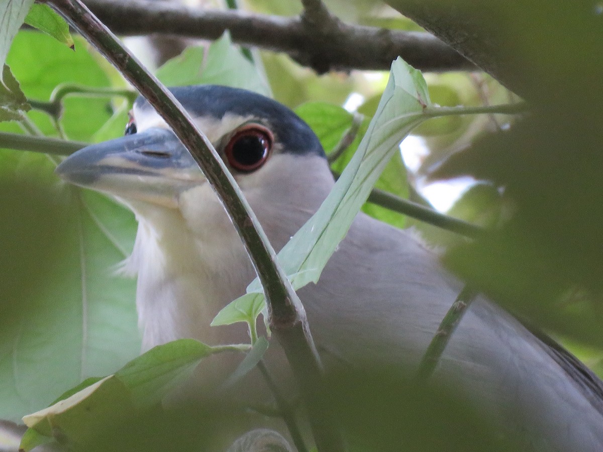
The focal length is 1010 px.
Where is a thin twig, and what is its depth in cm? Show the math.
Position in the image: (422, 213)
Opposite edges: (332, 175), (481, 234)
Size in pixels = √((481 − 332)² + (234 − 175)²) = 160 px
Actual size ≈ 6.8 cm
Depth = focal length × actual size / size in pixels = 1010 × 6.8 / 160 = 42.9 cm
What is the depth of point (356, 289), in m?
0.434
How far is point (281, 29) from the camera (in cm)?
53.2
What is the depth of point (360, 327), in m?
0.407
